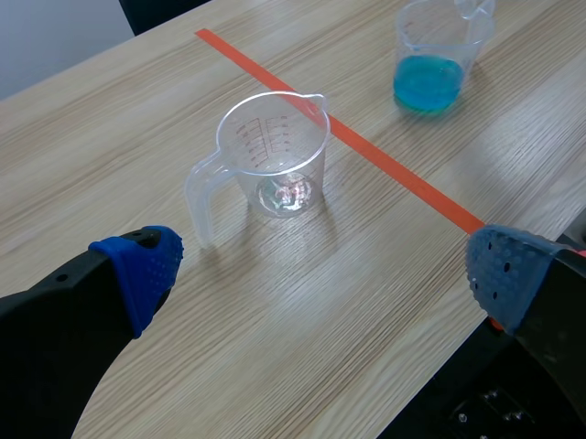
(1) If you convert top-origin pixel y to y-up coordinates using y' = height - y, which has the smaller y', the strip or the blue liquid?
Solution: The strip.
(2) If you pan a magnifier downward starting at the photo's top edge, which of the strip or the blue liquid does it pass over first?
Solution: The blue liquid.
